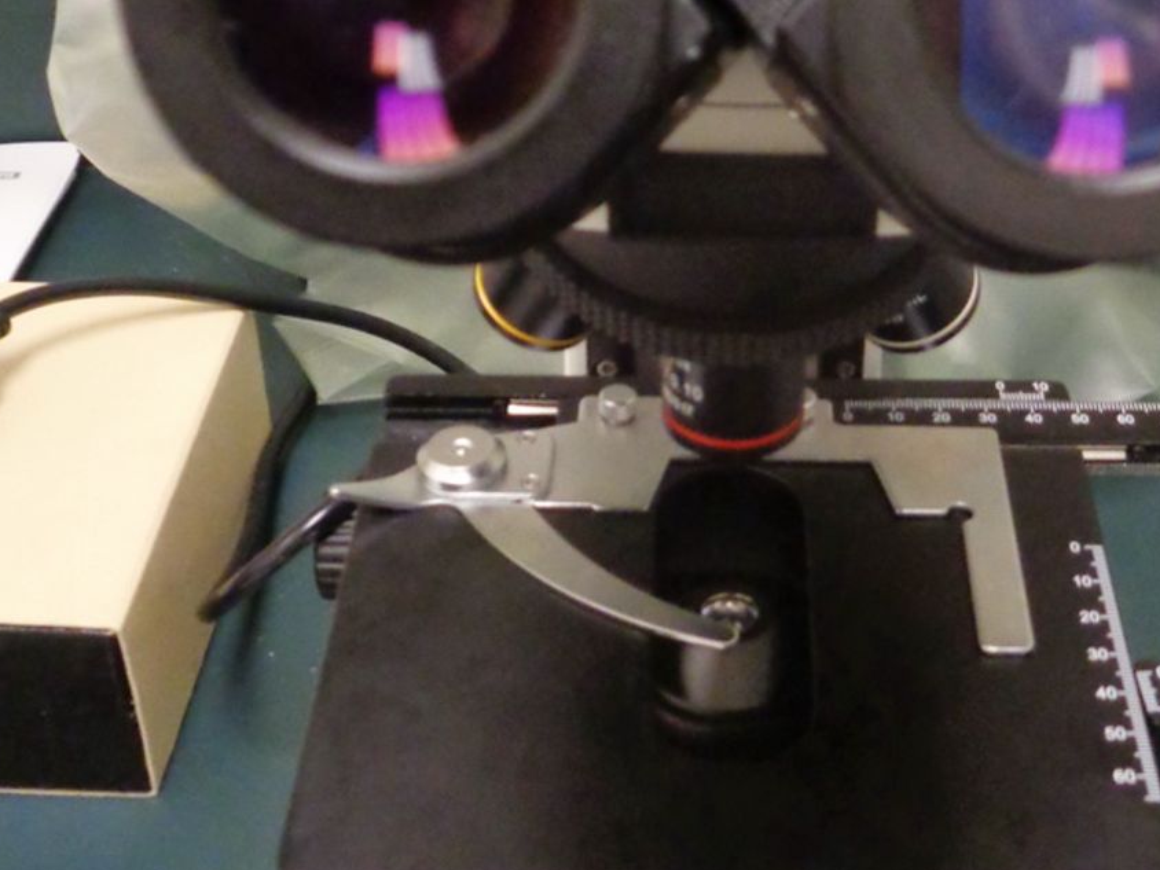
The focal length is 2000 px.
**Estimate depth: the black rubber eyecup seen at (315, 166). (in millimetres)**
I'd estimate 178 mm.

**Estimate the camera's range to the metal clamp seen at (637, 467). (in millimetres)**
Approximately 271 mm.

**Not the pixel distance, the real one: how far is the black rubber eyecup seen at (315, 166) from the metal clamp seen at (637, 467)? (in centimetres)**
Somewhere around 10.1 cm.

